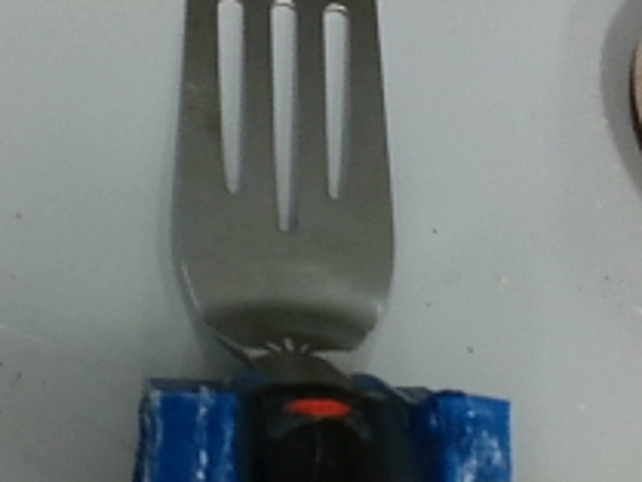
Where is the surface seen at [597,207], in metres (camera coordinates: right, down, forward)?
(0.058, -0.007, 0.200)

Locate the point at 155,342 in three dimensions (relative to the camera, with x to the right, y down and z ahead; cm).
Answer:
(-3.0, 1.9, 17.1)

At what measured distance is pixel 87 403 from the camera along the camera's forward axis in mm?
164

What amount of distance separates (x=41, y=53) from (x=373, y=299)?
0.084 meters

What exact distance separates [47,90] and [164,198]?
1.28 inches

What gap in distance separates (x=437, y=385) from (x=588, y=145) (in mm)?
66

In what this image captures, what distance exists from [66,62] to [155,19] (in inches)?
0.84

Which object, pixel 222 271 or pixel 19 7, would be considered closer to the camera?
pixel 222 271

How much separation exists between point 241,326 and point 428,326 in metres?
0.038

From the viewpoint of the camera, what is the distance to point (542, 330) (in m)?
0.187

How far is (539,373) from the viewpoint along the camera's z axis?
0.183m

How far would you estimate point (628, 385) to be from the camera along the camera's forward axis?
0.607 feet

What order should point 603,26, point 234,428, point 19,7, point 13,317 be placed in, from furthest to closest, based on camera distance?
point 603,26, point 19,7, point 13,317, point 234,428

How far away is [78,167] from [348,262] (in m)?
0.056

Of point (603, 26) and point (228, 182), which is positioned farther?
point (603, 26)

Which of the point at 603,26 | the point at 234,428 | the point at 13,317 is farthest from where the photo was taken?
the point at 603,26

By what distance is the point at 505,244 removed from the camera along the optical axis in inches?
7.61

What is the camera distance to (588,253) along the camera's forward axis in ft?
0.641

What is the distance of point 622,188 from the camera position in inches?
8.00

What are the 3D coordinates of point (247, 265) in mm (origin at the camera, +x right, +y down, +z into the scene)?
(-14, 5, 174)

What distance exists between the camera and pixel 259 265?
0.174 m

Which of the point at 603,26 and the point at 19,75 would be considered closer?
the point at 19,75

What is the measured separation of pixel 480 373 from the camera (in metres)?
0.181
